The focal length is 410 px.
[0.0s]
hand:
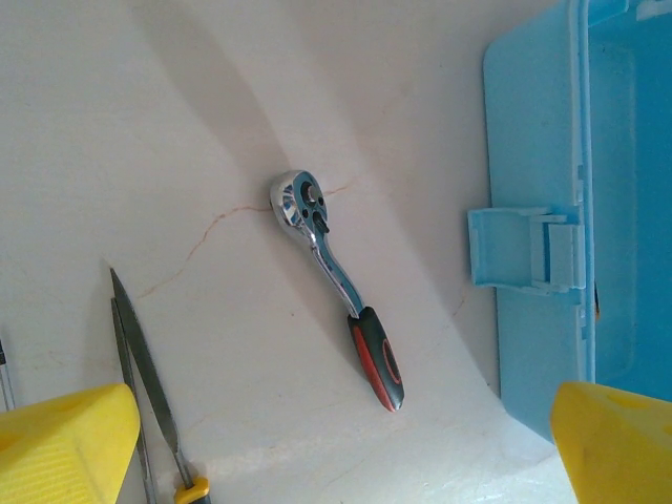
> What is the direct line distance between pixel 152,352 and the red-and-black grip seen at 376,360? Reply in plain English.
It's about 11.3cm.
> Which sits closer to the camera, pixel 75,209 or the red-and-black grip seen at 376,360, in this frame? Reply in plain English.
pixel 75,209
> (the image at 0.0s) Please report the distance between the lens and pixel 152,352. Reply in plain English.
Its depth is about 19.7cm.
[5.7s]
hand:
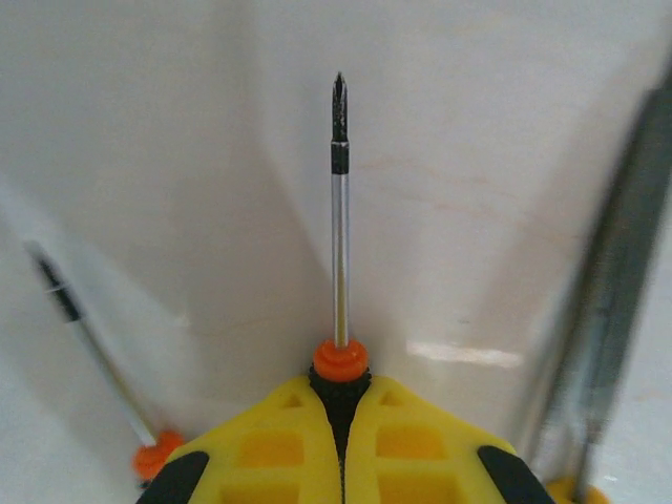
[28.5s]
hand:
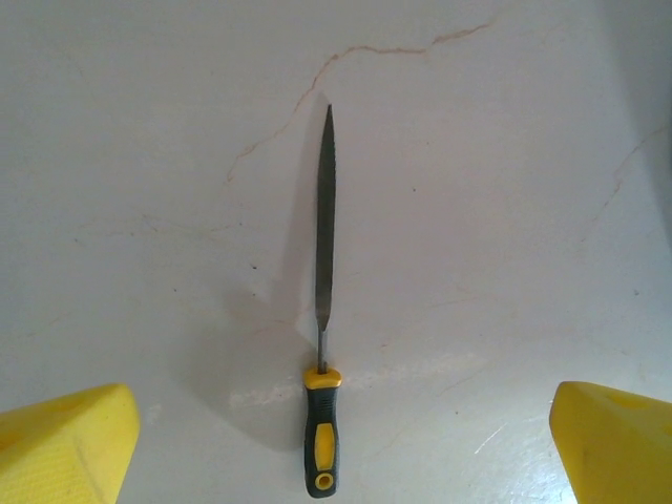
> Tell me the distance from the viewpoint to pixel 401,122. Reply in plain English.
Depth: 17.3cm.
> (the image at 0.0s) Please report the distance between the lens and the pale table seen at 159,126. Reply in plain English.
It's 18.9cm away.
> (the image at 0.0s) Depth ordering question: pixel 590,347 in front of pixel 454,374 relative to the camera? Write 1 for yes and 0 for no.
1
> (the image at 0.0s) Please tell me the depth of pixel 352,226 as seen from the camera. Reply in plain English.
About 23.0cm from the camera.
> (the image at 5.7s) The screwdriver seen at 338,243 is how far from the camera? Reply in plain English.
I'd estimate 7.9cm.
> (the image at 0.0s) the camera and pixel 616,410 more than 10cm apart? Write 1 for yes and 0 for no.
0
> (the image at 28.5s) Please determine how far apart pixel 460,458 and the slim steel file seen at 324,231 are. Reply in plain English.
approx 15.0cm
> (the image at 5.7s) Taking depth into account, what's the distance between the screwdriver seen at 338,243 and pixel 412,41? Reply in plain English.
That's roughly 3.7cm.
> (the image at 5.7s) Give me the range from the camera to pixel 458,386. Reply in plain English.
I'd estimate 9.8cm.
